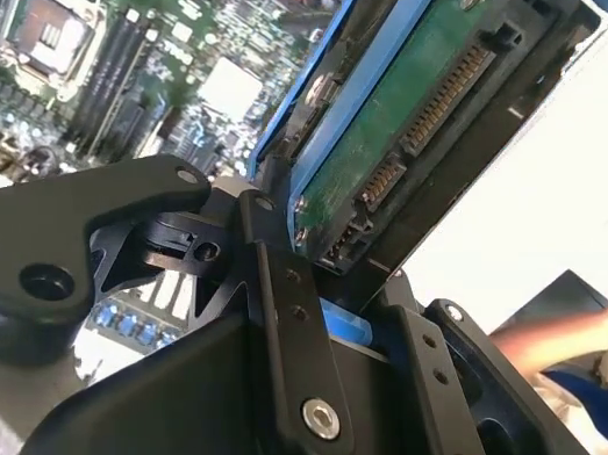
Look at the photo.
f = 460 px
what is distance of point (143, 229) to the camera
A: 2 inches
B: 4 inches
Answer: B
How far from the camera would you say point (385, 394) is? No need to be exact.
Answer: 3 inches
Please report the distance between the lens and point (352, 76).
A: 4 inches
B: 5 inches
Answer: B
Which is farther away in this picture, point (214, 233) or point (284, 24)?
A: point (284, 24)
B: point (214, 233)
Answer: A
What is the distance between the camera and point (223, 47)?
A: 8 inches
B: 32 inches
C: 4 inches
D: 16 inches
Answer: D
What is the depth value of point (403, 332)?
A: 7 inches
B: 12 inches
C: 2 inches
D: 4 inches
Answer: D
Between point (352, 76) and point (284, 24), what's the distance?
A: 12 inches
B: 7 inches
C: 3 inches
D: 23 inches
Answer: A
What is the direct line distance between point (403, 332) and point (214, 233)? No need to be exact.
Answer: 2 inches
